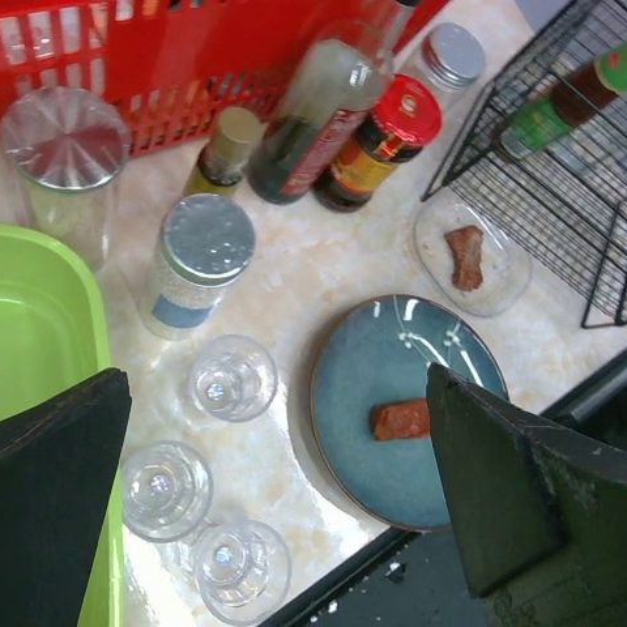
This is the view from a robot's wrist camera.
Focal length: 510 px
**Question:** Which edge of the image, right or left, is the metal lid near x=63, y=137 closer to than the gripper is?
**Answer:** left

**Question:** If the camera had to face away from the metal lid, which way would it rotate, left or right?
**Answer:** right

